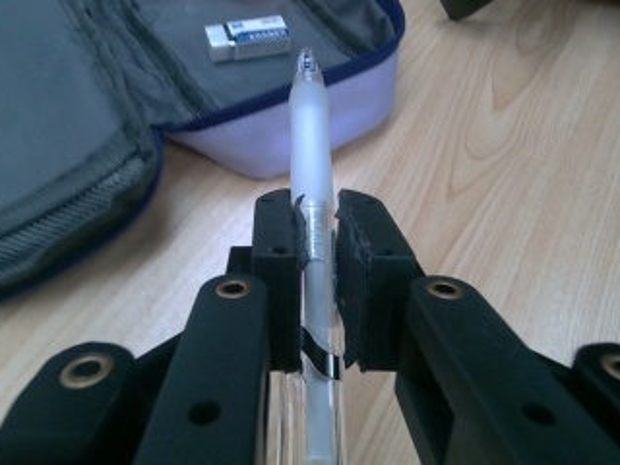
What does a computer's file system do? It organises how files are stored on a drive and found again later.
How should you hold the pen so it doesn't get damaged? Grip its barrel gently but firmly.
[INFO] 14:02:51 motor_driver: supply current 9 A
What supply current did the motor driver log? The motor driver logged a supply current of 9 A.
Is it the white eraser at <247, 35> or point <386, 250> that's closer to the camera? point <386, 250>
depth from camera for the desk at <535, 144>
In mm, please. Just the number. 227
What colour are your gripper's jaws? Black.
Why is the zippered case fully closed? It isn't; the case is open.
